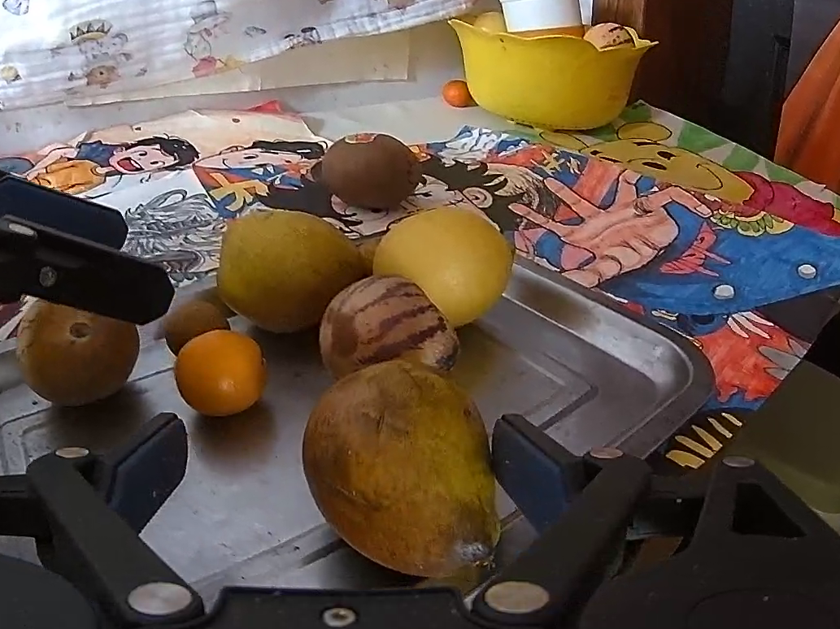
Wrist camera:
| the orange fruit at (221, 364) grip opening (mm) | 34 |
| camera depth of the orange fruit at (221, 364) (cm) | 22.2 |
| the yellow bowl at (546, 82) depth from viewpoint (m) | 0.521 |
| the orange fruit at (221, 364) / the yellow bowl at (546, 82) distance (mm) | 437 |
